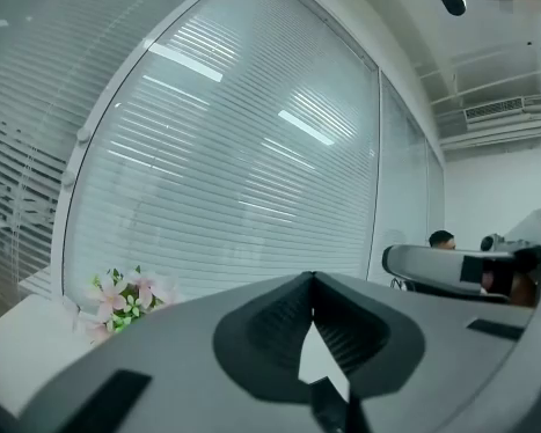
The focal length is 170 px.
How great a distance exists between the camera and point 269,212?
0.533m

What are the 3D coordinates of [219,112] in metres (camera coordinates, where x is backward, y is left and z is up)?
(-0.431, 0.151, 0.277)

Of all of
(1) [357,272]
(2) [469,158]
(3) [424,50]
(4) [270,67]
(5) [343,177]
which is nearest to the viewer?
(4) [270,67]

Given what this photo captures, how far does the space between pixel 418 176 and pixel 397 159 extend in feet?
1.484

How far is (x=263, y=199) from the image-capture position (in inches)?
20.52

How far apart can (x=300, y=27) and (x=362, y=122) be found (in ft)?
1.880

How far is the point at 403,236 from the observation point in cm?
96.3

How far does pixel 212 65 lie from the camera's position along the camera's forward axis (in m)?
0.395

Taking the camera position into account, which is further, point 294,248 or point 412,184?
point 412,184

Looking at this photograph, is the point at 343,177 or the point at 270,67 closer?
the point at 270,67

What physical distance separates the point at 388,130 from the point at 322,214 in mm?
805

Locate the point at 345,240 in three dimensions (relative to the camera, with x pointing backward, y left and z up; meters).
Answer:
(-0.699, -0.314, -0.109)

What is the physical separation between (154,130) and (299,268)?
58.1 centimetres

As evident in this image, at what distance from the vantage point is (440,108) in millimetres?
1467

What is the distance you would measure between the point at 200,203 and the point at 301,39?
2.616 feet

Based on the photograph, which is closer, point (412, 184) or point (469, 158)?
point (412, 184)

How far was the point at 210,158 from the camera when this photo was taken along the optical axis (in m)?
0.439

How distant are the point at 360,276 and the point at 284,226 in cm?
51.6

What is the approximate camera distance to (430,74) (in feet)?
3.743

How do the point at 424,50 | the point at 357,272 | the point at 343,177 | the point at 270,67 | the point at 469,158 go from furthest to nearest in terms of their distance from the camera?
the point at 469,158 → the point at 424,50 → the point at 357,272 → the point at 343,177 → the point at 270,67

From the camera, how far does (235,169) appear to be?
0.473m

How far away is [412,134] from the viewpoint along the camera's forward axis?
109.8 centimetres

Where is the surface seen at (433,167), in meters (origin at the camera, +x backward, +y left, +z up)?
(-1.390, -1.840, 0.503)
